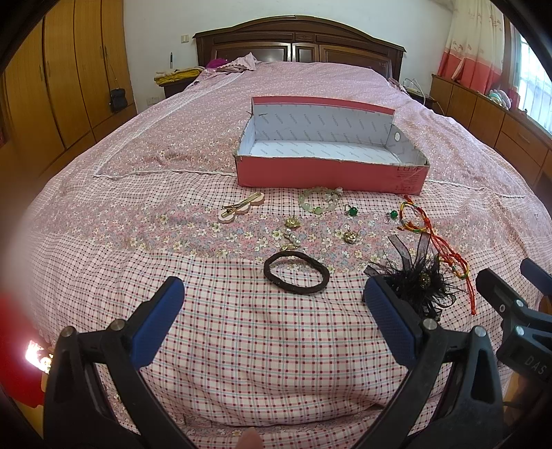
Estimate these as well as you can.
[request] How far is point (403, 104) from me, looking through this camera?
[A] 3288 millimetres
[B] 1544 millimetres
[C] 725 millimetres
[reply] C
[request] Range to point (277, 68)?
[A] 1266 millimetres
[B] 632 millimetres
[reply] A
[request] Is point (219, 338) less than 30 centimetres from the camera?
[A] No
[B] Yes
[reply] B
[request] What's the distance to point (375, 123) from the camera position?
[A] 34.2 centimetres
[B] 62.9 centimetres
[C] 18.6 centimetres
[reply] A
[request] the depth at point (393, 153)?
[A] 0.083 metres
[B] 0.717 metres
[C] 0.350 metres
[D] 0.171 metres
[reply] C
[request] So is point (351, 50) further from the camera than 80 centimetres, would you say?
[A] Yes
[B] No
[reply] A
